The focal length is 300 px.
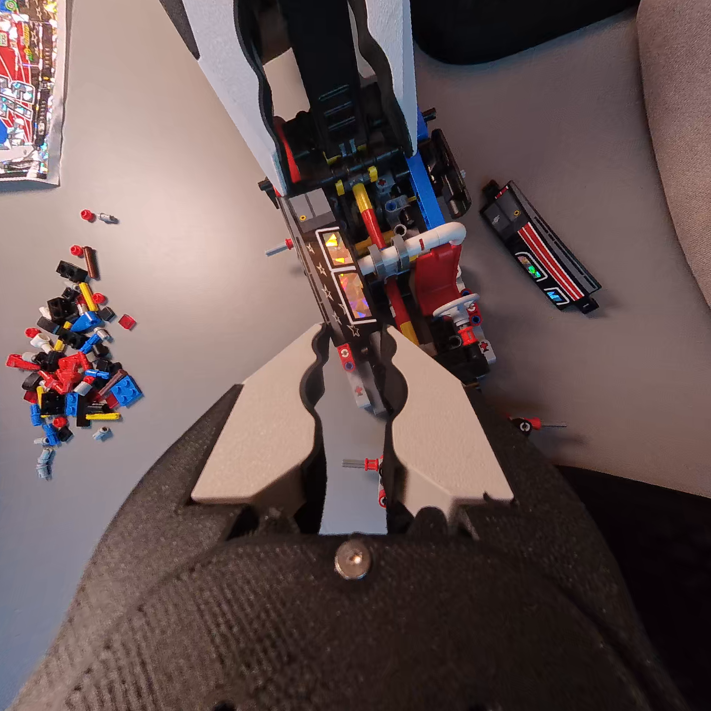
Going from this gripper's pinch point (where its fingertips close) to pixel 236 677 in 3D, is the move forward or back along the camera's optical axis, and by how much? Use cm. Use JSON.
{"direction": "back", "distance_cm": 11.4}

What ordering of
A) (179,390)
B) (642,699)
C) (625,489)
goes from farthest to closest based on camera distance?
1. (179,390)
2. (625,489)
3. (642,699)

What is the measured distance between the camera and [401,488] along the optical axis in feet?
0.237

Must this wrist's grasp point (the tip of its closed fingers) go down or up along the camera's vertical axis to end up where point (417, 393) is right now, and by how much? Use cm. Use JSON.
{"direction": "down", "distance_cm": 2.6}

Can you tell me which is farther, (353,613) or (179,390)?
(179,390)

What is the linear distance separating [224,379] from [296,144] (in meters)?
0.152

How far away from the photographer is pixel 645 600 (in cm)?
15.8

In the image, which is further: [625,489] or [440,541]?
[625,489]

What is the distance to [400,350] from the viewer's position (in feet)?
0.369

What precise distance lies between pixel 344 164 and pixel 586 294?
0.517 ft

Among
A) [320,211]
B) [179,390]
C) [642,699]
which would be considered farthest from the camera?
[179,390]

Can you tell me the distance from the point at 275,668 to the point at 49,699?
0.030 metres

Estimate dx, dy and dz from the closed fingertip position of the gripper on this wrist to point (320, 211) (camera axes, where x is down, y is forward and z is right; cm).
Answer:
(-5.5, -0.8, -1.7)

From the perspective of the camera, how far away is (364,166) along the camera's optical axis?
15.4cm

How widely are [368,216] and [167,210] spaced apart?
0.547ft

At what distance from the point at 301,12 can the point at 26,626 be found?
40.2cm

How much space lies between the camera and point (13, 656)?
0.698ft

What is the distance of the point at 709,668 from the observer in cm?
15.3

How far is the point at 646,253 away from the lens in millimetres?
187

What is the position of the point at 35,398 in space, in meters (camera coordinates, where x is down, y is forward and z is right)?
(0.032, 0.221, -0.237)

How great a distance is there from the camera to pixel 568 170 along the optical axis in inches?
7.69

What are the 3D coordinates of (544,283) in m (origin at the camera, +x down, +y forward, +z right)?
(-0.045, 0.186, 0.118)

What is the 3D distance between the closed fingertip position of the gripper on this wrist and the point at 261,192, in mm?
140

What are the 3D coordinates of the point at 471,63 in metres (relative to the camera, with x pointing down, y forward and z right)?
(-0.200, 0.204, 0.079)

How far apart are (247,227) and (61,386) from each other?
0.178m

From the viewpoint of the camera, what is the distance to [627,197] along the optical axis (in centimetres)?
19.1
